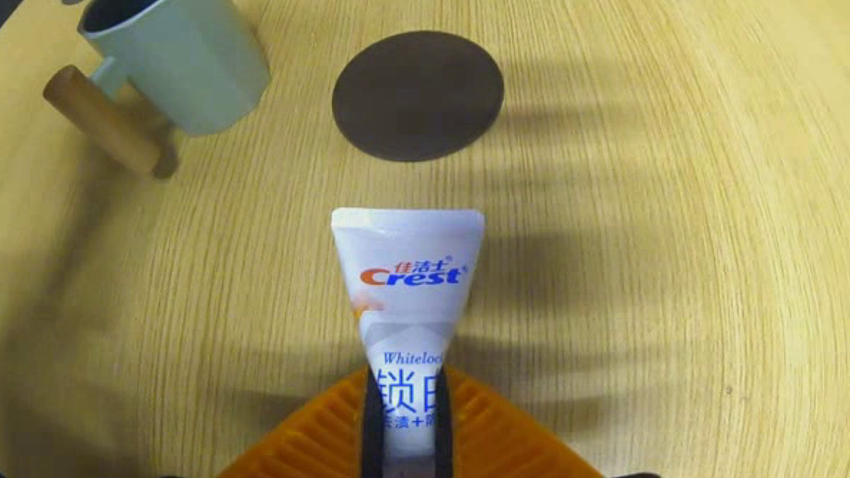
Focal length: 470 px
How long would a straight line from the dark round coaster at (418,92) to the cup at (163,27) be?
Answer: 129 millimetres.
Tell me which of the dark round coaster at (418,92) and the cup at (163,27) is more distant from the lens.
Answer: The dark round coaster.
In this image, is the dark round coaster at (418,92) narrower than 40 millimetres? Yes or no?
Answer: No.
